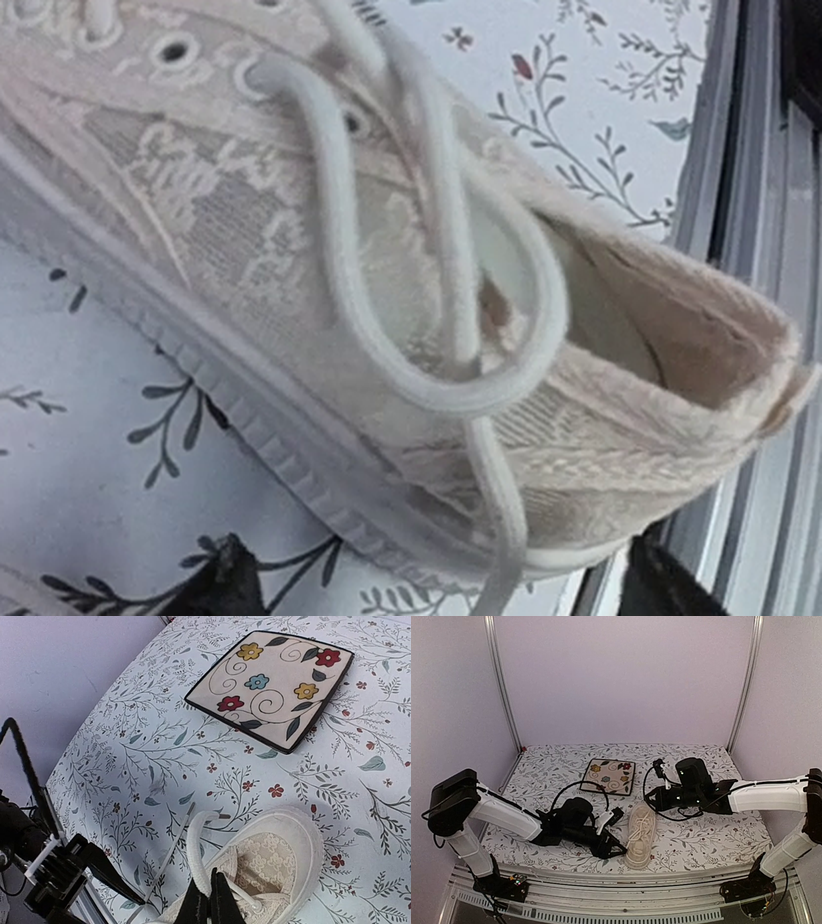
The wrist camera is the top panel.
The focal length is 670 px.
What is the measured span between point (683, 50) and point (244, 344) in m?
0.26

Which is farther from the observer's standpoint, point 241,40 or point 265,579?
point 265,579

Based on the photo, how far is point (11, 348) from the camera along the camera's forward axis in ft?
0.41

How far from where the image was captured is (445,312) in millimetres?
96

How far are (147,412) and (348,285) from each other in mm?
69

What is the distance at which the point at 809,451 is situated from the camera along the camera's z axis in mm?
230

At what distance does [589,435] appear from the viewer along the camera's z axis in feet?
0.32

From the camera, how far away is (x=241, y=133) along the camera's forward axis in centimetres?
9.6

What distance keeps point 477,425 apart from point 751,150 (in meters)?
0.25

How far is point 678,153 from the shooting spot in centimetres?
24.8

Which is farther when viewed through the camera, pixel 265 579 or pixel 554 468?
pixel 265 579

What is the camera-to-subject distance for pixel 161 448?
13.6 cm

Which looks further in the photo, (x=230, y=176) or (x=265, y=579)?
(x=265, y=579)

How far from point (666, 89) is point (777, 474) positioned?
163 mm

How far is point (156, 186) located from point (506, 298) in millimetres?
54

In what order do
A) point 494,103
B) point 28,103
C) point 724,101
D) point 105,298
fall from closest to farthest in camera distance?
point 28,103 → point 105,298 → point 494,103 → point 724,101

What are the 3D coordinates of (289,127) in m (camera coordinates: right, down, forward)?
(-0.019, -0.027, 0.098)

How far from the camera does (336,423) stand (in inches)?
4.32

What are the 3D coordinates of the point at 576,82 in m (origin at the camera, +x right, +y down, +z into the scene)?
(0.061, -0.082, 0.232)

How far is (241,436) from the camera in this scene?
14.4cm

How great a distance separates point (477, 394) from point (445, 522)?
0.111 feet

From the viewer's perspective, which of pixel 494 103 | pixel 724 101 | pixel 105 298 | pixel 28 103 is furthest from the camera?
pixel 724 101

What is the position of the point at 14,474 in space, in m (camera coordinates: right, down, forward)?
(-0.081, 0.036, 0.120)
